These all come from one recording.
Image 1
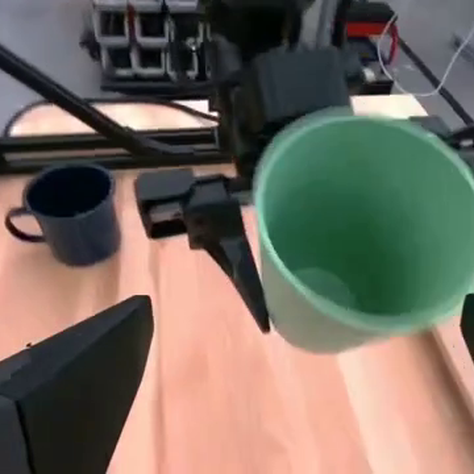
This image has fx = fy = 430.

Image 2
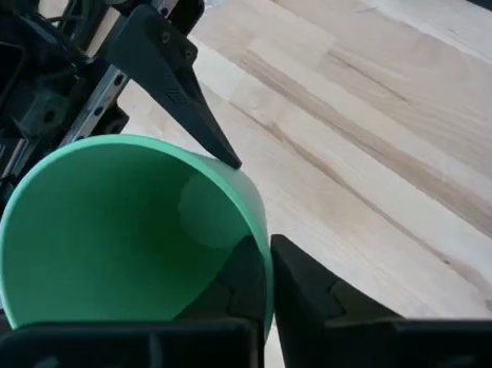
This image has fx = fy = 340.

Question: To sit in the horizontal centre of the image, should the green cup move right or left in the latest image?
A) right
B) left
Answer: A

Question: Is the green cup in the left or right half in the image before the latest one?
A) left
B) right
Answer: B

